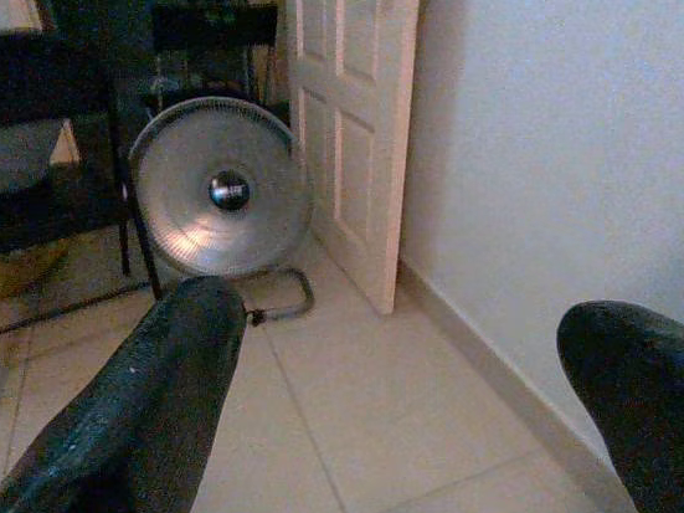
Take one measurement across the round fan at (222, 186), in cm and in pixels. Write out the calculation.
True size ≈ 40.5 cm
Edge pixels: (203, 98), (242, 275)
Apparent size = √((242 − 203)² + (275 − 98)²) = 181 px
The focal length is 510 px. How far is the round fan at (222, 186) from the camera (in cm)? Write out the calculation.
Depth = focal length × true size ÷ apparent size = 510 × 40.5 ÷ 181 = 114.1 cm
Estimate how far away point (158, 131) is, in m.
1.099
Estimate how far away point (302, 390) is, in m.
1.050
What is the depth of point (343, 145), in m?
1.284
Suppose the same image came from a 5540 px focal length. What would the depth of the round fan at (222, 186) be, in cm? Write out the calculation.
Depth = focal length × true size ÷ apparent size = 5540 × 40.5 ÷ 181 = 1239.6 cm
